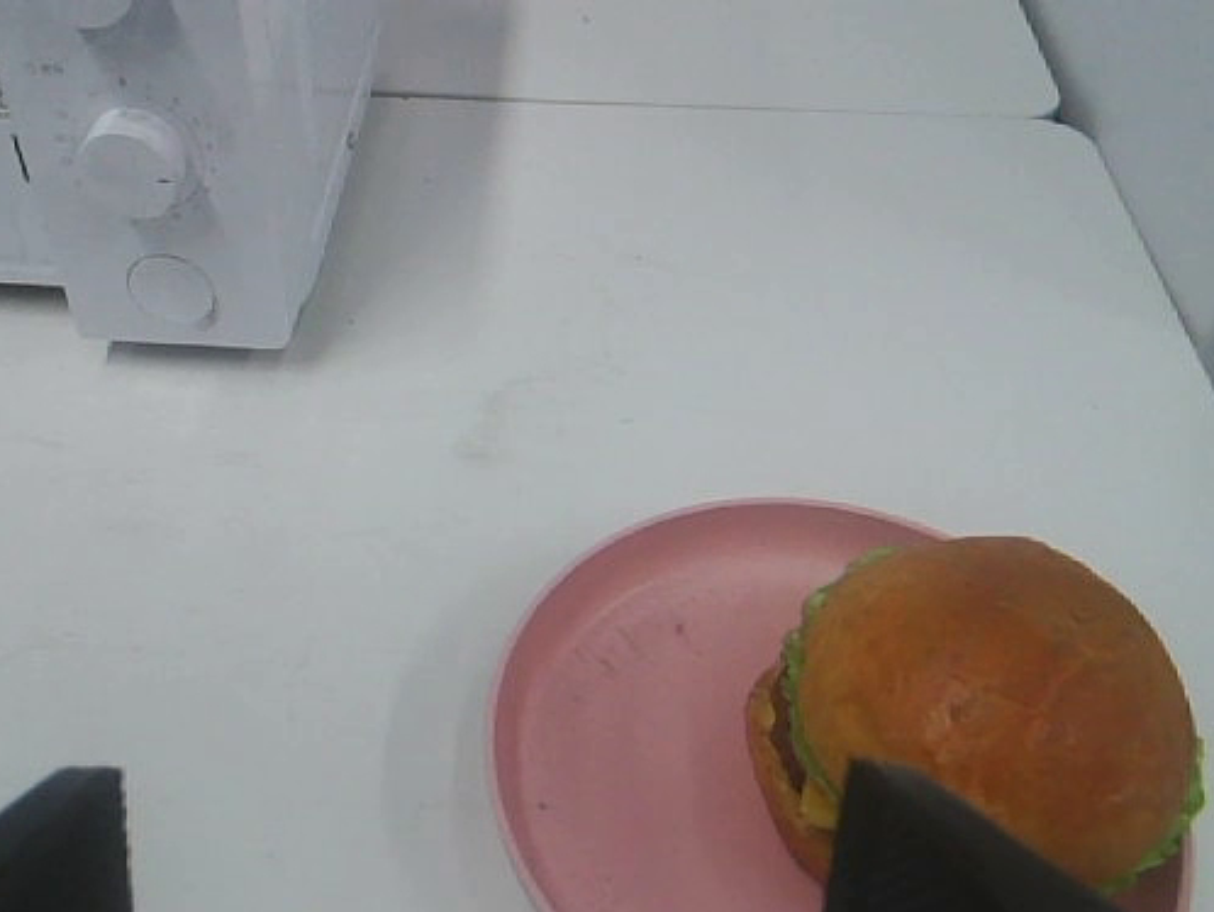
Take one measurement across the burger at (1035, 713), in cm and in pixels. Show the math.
True span ≈ 13.0 cm
Edges: (749, 699), (1192, 722)
Span in pixels = √((1192 - 749)² + (722 - 699)²) = 444 px
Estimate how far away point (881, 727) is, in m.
0.311
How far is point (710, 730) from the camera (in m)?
0.412
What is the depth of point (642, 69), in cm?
71.8
